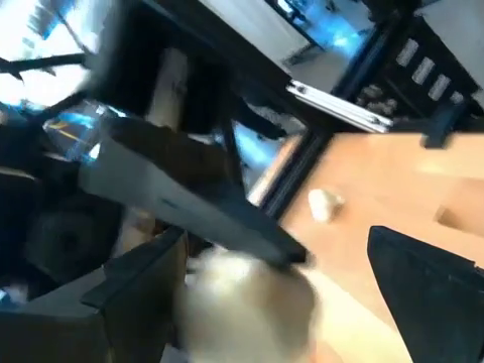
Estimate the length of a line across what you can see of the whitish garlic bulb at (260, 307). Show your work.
Actual span ~ 3.7 cm
Endpoints: (177, 307), (315, 307)
Apparent span = 315 - 177 = 138 px
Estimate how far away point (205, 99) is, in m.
0.159
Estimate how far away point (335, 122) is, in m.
0.497
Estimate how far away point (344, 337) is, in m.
0.288
